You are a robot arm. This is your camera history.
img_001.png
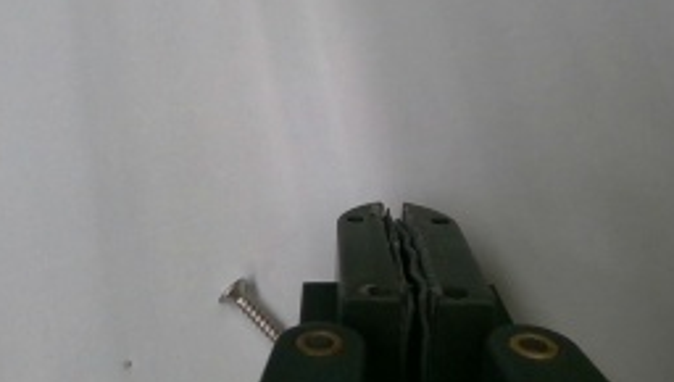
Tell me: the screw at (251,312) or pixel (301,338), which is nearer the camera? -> Pixel (301,338)
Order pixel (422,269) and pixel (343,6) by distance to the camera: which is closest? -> Pixel (422,269)
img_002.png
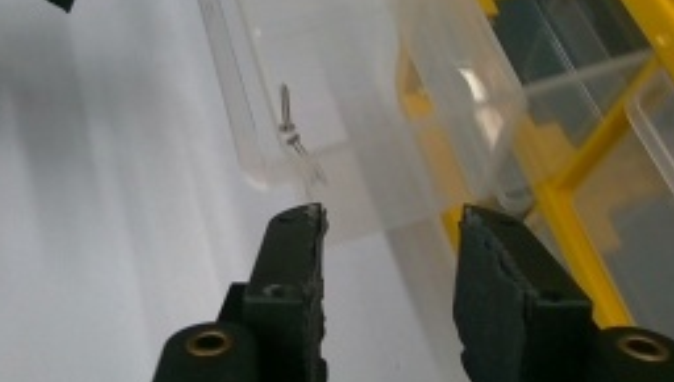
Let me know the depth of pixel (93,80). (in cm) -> 40 cm
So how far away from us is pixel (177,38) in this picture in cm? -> 42 cm
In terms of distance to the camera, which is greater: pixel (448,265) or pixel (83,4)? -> Pixel (83,4)
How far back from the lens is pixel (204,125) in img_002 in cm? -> 39 cm
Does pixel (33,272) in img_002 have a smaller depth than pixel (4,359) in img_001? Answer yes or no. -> No
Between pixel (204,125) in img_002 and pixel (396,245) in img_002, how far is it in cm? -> 15 cm
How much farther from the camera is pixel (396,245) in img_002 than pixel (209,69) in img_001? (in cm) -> 22 cm
